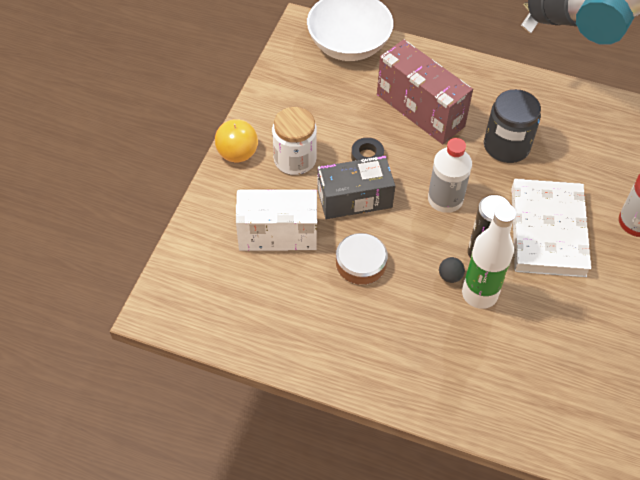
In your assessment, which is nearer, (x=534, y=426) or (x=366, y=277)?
(x=534, y=426)

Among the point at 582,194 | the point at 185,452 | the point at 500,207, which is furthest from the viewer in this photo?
the point at 185,452

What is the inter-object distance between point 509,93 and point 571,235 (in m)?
0.272

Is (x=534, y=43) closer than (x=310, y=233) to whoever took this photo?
No

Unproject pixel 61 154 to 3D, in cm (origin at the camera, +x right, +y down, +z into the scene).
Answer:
(-68.5, -22.7, 246.9)

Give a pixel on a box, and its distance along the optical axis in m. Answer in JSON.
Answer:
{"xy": [423, 91], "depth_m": 1.652}

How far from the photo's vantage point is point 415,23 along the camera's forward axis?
9.034 ft

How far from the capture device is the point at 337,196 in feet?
5.131

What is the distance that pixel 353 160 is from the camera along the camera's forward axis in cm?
167.7

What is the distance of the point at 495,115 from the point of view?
1.623 metres

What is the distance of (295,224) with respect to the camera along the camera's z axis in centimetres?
151.4

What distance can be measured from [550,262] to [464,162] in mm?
218

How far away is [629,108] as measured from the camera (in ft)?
5.782

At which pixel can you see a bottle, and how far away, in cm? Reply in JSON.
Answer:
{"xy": [450, 177], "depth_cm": 154.2}

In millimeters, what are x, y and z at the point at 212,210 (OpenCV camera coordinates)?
(-187, -51, 1622)

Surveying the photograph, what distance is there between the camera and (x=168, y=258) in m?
1.567

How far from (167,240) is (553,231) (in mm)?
654

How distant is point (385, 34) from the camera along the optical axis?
5.958ft

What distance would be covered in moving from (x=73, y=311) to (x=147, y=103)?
26.12 inches
